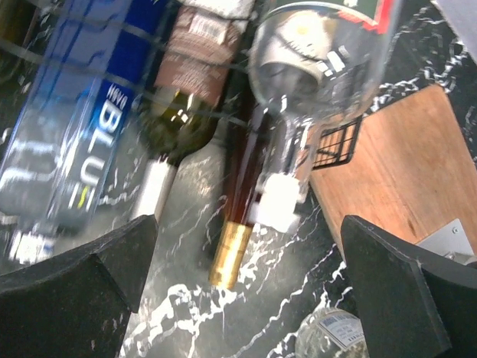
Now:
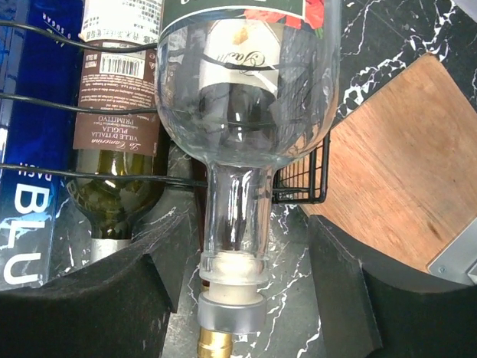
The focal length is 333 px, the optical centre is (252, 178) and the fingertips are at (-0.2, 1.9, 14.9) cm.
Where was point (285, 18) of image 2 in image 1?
[362, 23]
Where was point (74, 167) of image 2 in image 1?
[150, 100]
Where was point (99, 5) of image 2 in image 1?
out of view
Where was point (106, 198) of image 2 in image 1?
[167, 131]
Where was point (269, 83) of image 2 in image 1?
[337, 63]
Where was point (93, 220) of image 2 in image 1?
[153, 145]
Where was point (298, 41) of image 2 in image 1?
[361, 40]
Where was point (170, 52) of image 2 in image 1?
[273, 26]
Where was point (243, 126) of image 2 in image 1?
[312, 88]
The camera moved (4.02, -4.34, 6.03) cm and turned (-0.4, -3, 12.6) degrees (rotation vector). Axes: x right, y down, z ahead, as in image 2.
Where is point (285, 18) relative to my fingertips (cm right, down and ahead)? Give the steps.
Same point in image 1: (362, 23)
Lens distortion: small
Corrected for the turn = (362, 23) rotated by (0.4, 3, -12.6) degrees = (344, -5)
Disparity in x = 344 − 285 = 59 px
Pixels from centre = 344 − 252 = 92 px
Depth = (focal length × move right − pixels from centre × move ahead) / disparity = (333 × 4.02 − 92 × 6.03) / 59 = (1338.66 − 554.76) / 59 = 783.9 / 59 = 13.3 cm
Right of the camera = (x − centre x) × depth / focal length = (285 − 252) × 13.3 / 333 = 1.3 cm
Down from the camera = (y − centre y) × depth / focal length = (18 − 178) × 13.3 / 333 = -6.4 cm
From the fingertips = (right, down, depth) − fingertips = (1.3, -6.4, 13.3) − (-0.2, 1.9, 14.9) = (1.5, -8.3, -1.6) cm
Between the fingers? no
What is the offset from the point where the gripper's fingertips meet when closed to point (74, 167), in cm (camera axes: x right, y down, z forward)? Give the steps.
Same point in image 1: (150, 100)
Lens distortion: small
Corrected for the turn = (150, 100) rotated by (0.4, 3, -12.6) degrees = (154, 121)
Disparity in x = 154 − 74 = 80 px
Pixels from centre = 154 − 252 = -98 px
Depth = (focal length × move right − pixels from centre × move ahead) / disparity = (333 × 4.02 − (-98) × 6.03) / 80 = (1338.66 − (-590.94)) / 80 = 1929.6 / 80 = 24.1 cm
Right of the camera = (x − centre x) × depth / focal length = (74 − 252) × 24.1 / 333 = -12.9 cm
Down from the camera = (y − centre y) × depth / focal length = (167 − 178) × 24.1 / 333 = -0.8 cm
From the fingertips = (right, down, depth) − fingertips = (-12.9, -0.8, 24.1) − (-0.2, 1.9, 14.9) = (-12.7, -2.7, 9.2) cm
Between the fingers? no
